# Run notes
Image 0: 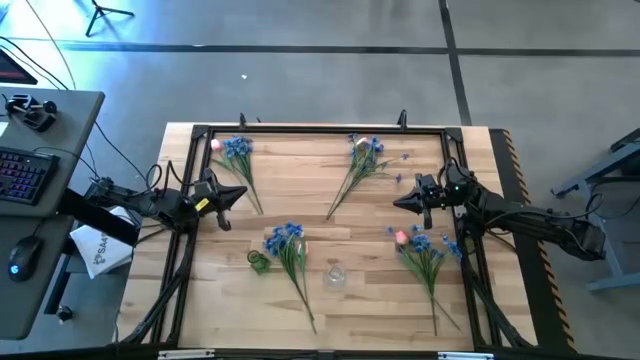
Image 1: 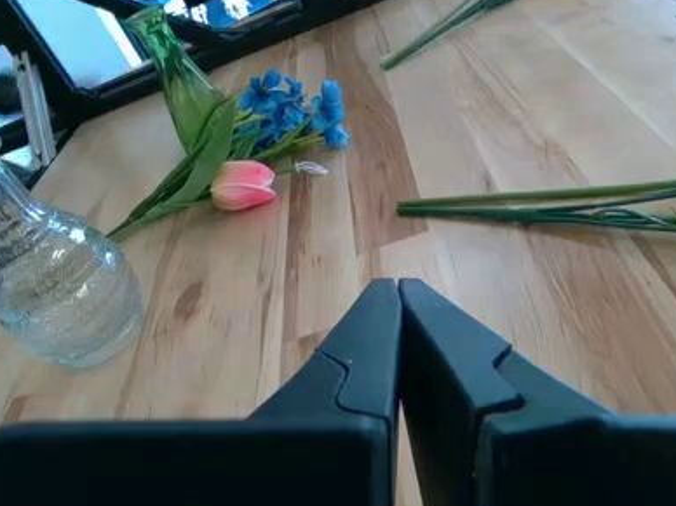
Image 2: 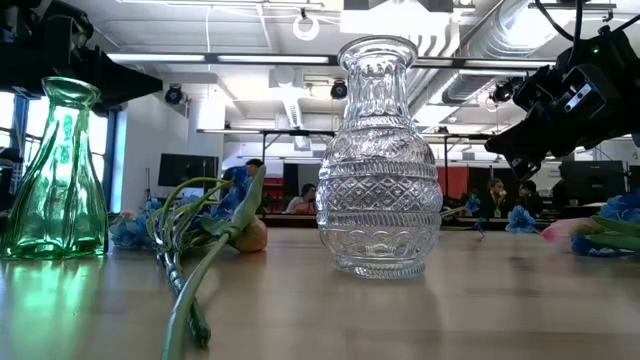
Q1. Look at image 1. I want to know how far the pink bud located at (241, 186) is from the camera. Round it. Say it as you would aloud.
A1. Sixteen inches.

